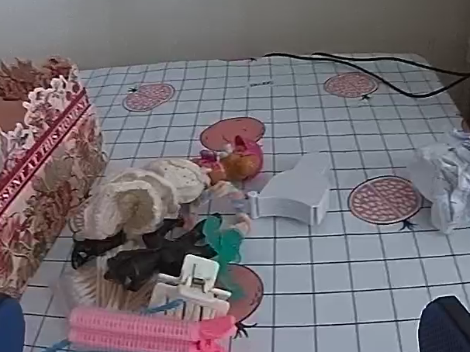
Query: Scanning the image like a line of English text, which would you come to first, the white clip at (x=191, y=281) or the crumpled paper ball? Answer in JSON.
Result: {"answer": "the white clip"}
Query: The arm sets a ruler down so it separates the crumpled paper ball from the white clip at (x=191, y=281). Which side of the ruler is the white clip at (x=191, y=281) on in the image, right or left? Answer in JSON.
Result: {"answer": "left"}
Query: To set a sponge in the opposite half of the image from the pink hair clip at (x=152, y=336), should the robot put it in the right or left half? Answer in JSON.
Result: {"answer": "right"}
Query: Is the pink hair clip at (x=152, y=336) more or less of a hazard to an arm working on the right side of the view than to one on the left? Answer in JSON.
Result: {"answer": "less"}
